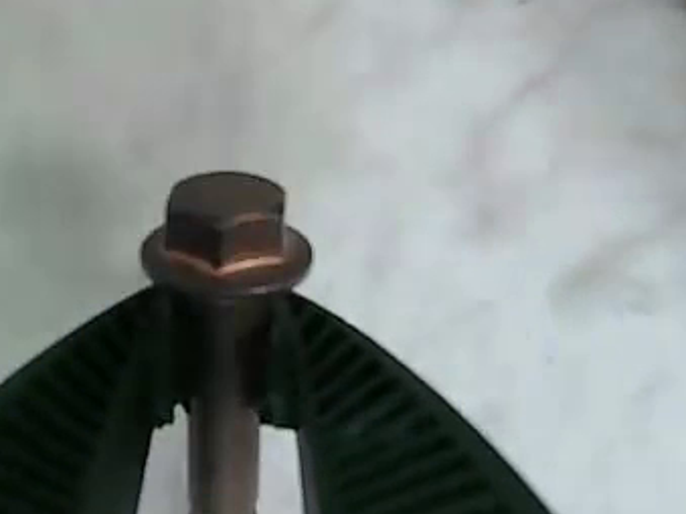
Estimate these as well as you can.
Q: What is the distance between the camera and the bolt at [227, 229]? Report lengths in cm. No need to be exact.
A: Roughly 11 centimetres.
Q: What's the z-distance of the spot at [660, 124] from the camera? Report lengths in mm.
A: It's roughly 159 millimetres from the lens.
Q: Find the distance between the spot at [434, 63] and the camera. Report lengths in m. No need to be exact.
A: Maybe 0.15 metres.
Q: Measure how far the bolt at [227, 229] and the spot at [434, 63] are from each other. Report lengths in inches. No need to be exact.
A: That's roughly 2 inches.
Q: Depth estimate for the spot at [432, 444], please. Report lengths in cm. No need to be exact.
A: That's 10 centimetres.
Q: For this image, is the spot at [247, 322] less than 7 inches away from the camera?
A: yes
